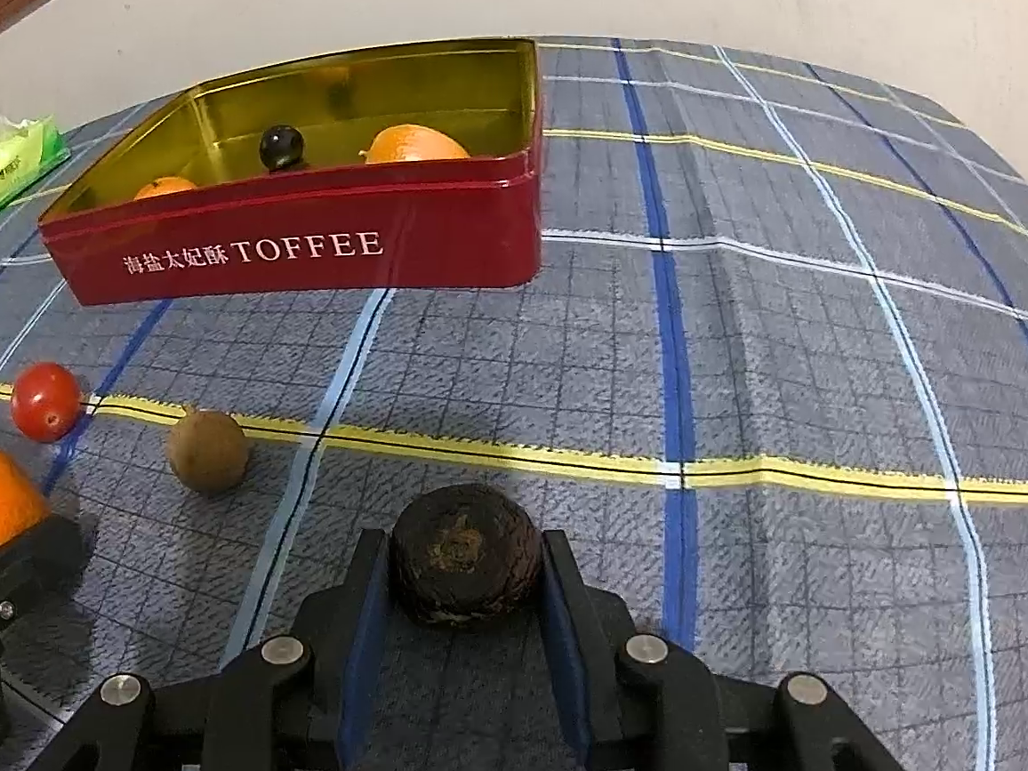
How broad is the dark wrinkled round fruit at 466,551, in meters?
0.031 meters
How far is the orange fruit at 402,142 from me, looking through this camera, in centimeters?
17.2 centimeters
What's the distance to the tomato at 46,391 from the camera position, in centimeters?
16.1 centimeters
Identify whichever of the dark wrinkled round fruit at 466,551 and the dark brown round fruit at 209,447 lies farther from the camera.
The dark brown round fruit
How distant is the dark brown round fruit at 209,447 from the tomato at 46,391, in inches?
3.4 inches
